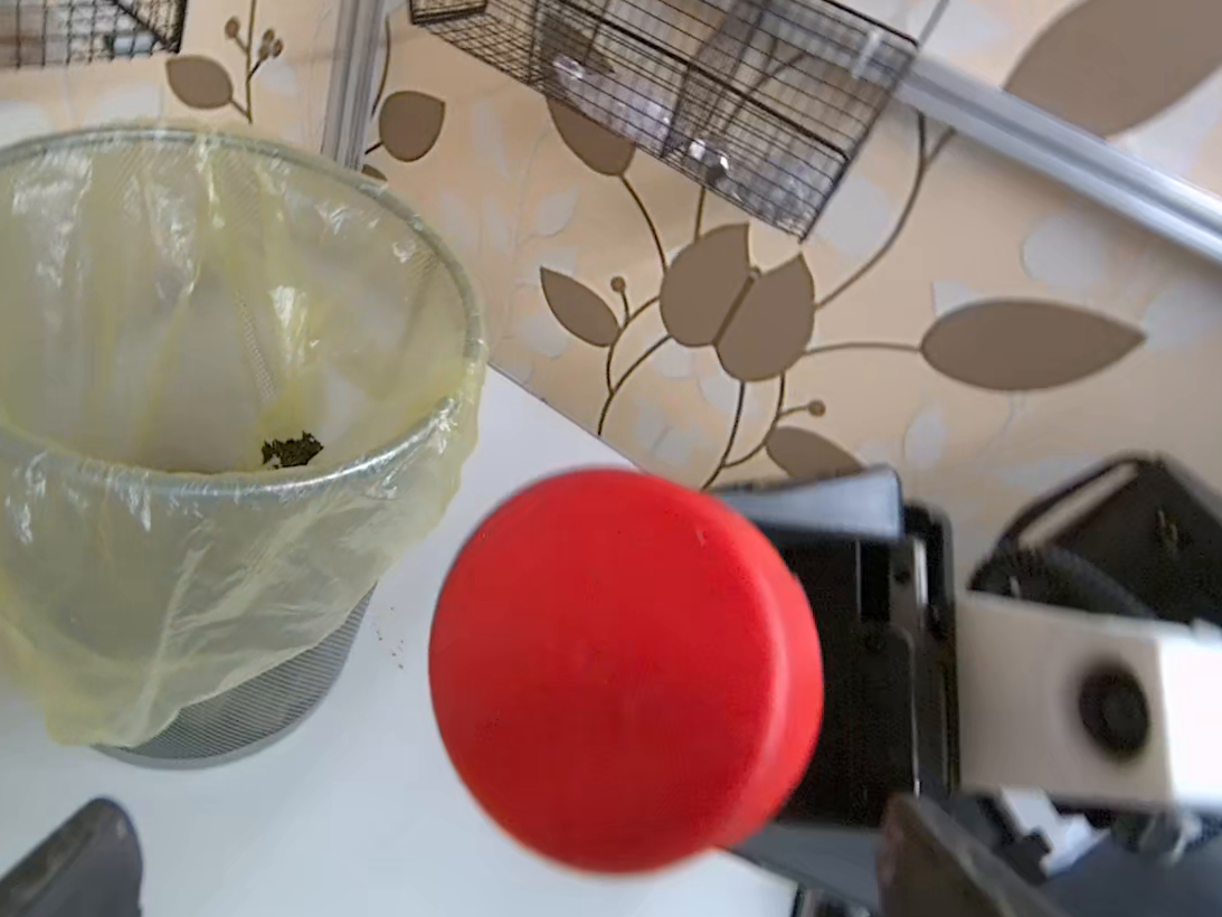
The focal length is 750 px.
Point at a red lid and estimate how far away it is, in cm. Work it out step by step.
Pixel: (626, 669)
Endpoints: (438, 725), (809, 608)
Size in the image = √((809 − 438)² + (725 − 608)²) = 389 px
Actual size ≈ 6.9 cm
Depth = focal length × actual size ÷ size in the image = 750 × 6.9 ÷ 389 = 13.3 cm
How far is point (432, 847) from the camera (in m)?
0.48
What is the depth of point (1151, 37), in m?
0.50
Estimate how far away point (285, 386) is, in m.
0.48
